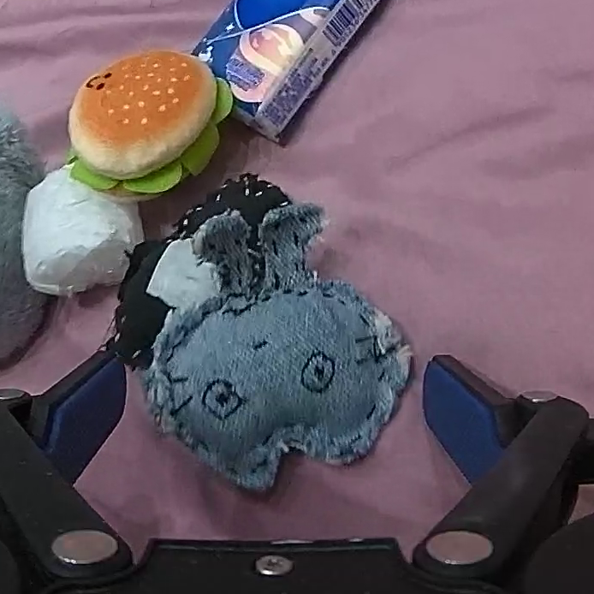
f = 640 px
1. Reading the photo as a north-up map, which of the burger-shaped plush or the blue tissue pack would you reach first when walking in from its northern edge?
The blue tissue pack.
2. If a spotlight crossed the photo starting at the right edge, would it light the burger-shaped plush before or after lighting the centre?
After.
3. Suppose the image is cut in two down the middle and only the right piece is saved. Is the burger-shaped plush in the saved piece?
No.
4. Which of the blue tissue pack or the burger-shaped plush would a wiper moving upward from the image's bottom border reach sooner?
The burger-shaped plush.
